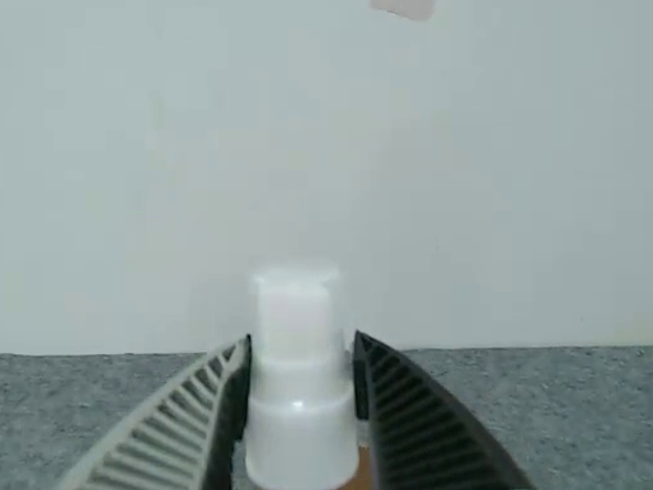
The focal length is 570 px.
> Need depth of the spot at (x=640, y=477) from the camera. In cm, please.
46.1 cm.
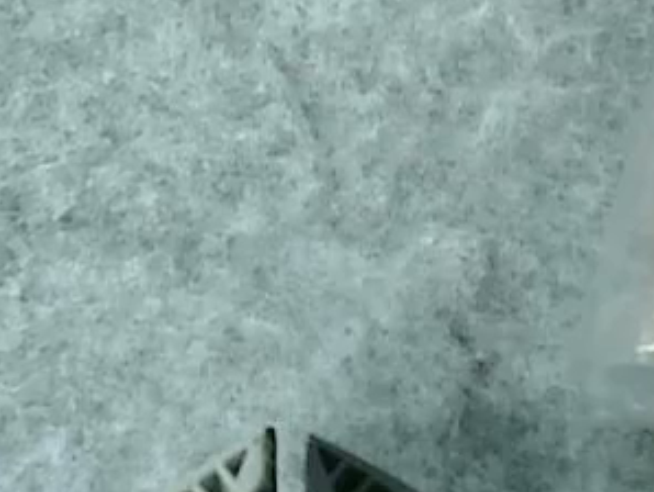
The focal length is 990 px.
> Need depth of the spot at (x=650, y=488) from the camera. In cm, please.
13.5 cm.
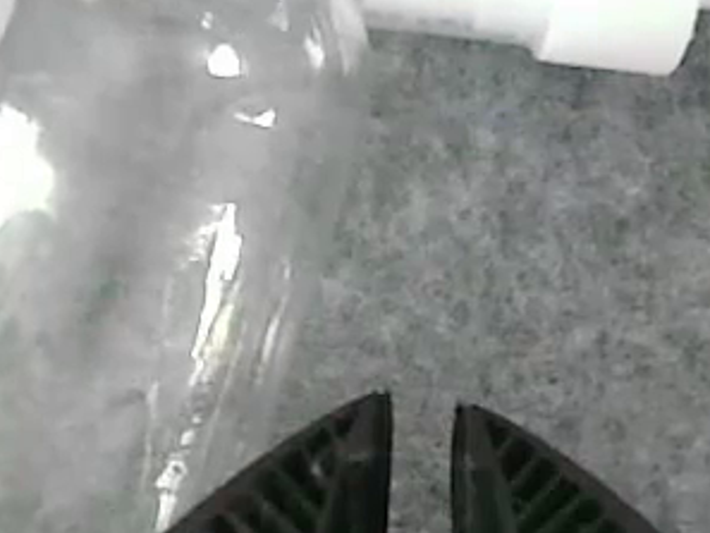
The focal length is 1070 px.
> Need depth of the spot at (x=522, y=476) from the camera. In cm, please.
11.5 cm.
